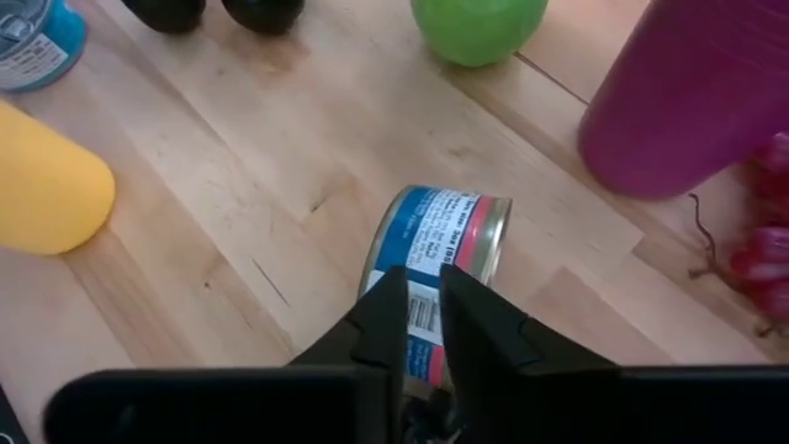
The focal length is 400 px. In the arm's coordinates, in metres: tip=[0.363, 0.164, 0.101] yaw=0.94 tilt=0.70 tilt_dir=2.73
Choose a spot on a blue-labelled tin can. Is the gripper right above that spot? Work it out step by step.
Blue-labelled tin can: at (434, 252)
Where the gripper would land: (450, 319)
Gap right in the image ≈ -0.001 m
Gap up in the image ≈ 0.017 m
Image right, in the arm's axes = (cos(yaw), sin(yaw)) = (cos(0.94), sin(0.94)) = (0.590, 0.808)
Image up, in the arm's axes = (-sin(yaw), cos(yaw)) = (-0.808, 0.590)
Move = gap right × image right + gap up × image up = -0.001 × (0.590, 0.808) + 0.017 × (-0.808, 0.590) = (-0.014, 0.009) m
Target = tip + move = (0.363, 0.164) + (-0.014, 0.009) = (0.349, 0.173) m
Distance to move = √((-0.014)² + 0.009²) = 0.017 m
Lined up (within 0.02 m)? 0.017 < 0.02, so yes
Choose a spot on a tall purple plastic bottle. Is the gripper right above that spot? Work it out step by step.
Tall purple plastic bottle: at (690, 100)
Where the gripper would land: (450, 319)
Gap right in the image ≈ 0.095 m
Gap up in the image ≈ 0.072 m
Image right, in the arm's axes = (cos(yaw), sin(yaw)) = (cos(0.94), sin(0.94)) = (0.590, 0.808)
Image up, in the arm's axes = (-sin(yaw), cos(yaw)) = (-0.808, 0.590)
Move = gap right × image right + gap up × image up = 0.095 × (0.590, 0.808) + 0.072 × (-0.808, 0.590) = (-0.002, 0.119) m
Target = tip + move = (0.363, 0.164) + (-0.002, 0.119) = (0.361, 0.283) m
Distance to move = √((-0.002)² + 0.119²) = 0.119 m
Lined up (within 0.02 m)? 0.119 ≥ 0.02, so no
